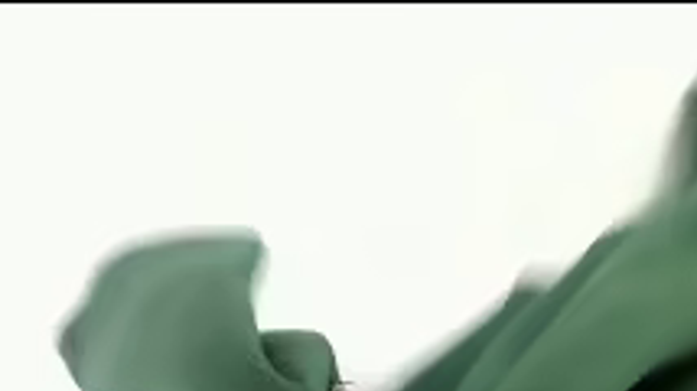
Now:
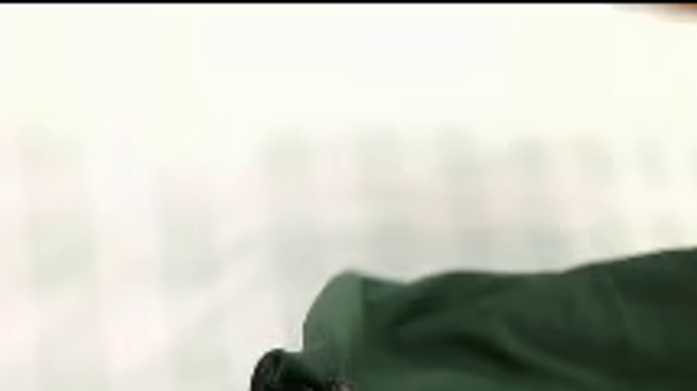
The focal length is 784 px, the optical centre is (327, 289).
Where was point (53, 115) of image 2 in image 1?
[86, 125]
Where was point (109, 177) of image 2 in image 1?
[164, 185]
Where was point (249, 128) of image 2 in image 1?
[327, 76]
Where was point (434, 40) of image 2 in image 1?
out of view
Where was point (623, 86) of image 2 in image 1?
out of view
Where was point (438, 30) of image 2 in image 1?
out of view
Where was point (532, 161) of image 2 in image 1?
out of view
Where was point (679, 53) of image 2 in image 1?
out of view
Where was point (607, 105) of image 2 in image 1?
out of view
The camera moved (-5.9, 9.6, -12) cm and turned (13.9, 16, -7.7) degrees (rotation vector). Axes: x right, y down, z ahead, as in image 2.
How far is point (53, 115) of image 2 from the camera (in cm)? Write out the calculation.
Same point in image 1: (86, 125)
Lens distortion: small
With the camera's turn undone = (86, 125) rotated by (-13.9, -16, 7.7) degrees = (-158, 260)
Shift in x = -158 - 53 = -211 px
Pixels from centre = -158 - 327 = -485 px
Depth = (focal length * move right - pixels from centre * move ahead) / shift = (784 * (-5.9) - (-485) * (-12)) / (-211) = (-4625.6 - 5820) / (-211) = -10445.6 / (-211) = 49.5 cm
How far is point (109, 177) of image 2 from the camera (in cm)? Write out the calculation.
Same point in image 1: (164, 185)
Lens distortion: small
With the camera's turn undone = (164, 185) rotated by (-13.9, -16, 7.7) degrees = (-79, 337)
Shift in x = -79 - 109 = -188 px
Pixels from centre = -79 - 327 = -406 px
Depth = (focal length * move right - pixels from centre * move ahead) / shift = (784 * (-5.9) - (-406) * (-12)) / (-188) = (-4625.6 - 4872) / (-188) = -9497.6 / (-188) = 50.5 cm
